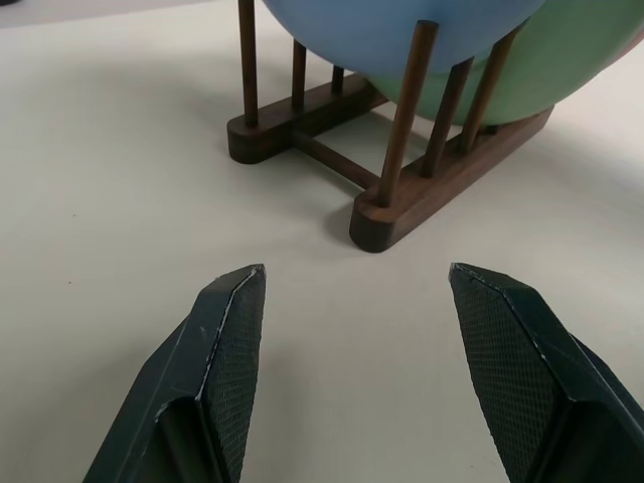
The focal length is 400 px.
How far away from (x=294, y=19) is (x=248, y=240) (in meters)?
0.096

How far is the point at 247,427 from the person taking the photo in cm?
7.9

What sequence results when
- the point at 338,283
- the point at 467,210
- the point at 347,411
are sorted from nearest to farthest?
1. the point at 347,411
2. the point at 338,283
3. the point at 467,210

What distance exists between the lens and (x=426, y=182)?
0.655 feet

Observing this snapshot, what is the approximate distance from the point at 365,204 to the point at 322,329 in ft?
0.205

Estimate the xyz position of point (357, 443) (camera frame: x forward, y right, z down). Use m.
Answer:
(0.116, 0.010, 0.059)

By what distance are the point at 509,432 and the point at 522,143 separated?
0.249 m

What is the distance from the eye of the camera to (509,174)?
24.6 cm

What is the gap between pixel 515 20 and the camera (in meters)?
0.137

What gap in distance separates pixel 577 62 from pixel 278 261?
16.7 centimetres

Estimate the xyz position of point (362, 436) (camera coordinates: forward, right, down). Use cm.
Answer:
(11.8, 1.2, 5.8)

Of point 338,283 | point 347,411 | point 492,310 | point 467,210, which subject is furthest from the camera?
point 467,210

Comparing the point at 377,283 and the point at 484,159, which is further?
the point at 484,159

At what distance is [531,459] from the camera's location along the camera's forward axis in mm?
66

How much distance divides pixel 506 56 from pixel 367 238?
0.109 meters

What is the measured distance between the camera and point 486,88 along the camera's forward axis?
0.644 ft

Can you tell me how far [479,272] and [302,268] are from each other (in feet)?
0.306

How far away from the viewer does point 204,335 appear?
0.221 feet

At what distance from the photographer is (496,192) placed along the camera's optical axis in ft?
0.757

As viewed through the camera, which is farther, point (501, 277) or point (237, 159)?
point (237, 159)

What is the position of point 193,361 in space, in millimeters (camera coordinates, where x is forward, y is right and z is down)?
(63, -21, 19)

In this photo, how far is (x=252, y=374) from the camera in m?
0.085

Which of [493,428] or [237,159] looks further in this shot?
[237,159]
